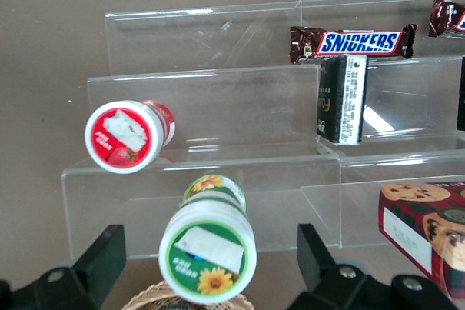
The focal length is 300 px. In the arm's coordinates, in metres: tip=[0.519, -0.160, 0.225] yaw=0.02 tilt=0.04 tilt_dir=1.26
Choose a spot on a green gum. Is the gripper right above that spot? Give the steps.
Green gum: pixel (207, 250)
Where the gripper would land: (213, 223)
Gap right in the picture: about -0.003 m
Gap up in the picture: about -0.015 m
Picture right, in the arm's axes = (cos(yaw), sin(yaw)) = (cos(0.02), sin(0.02)) = (1.000, 0.020)
Picture up, in the arm's axes = (-sin(yaw), cos(yaw)) = (-0.020, 1.000)
Move = gap right * picture right + gap up * picture up = -0.003 * (1.000, 0.020) + (-0.015) * (-0.020, 1.000) = (-0.003, -0.015) m
Goal = tip + move = (0.519, -0.160) + (-0.003, -0.015) = (0.516, -0.175) m
Length of the move = sqrt((-0.003)^2 + (-0.015)^2) = 0.015 m
Lined up (within 0.02 m)? 0.015 < 0.02, so yes
